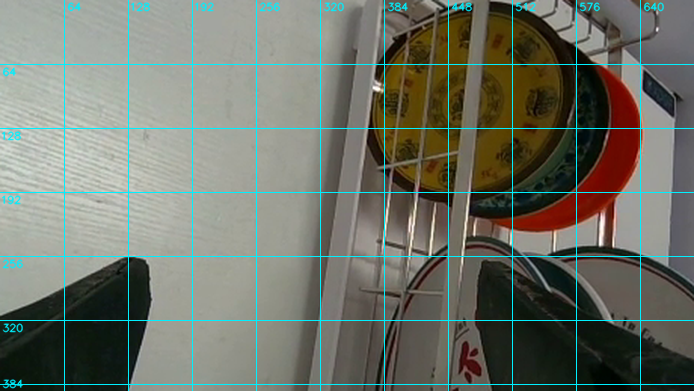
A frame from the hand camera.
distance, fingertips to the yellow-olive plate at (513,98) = 31 cm
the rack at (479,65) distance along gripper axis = 22 cm
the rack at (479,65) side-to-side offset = Right 9 cm
